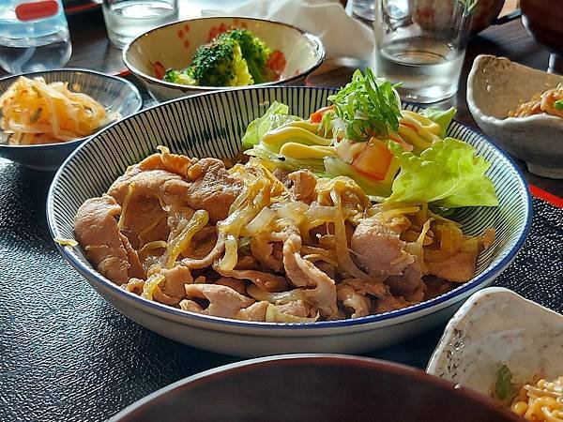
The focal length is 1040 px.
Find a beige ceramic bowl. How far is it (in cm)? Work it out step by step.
Position in the image: (202, 32)
Edges: (123, 58), (322, 45)
Apparent size = sqrt((322 - 123)^2 + (58 - 45)^2) = 199 px
Physical size ≈ 12.6 cm
Depth = focal length * physical size / apparent size = 1040 * 12.6 / 199 = 65.8 cm
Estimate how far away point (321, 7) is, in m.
0.70
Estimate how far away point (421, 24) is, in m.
0.64
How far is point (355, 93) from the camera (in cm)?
50.3
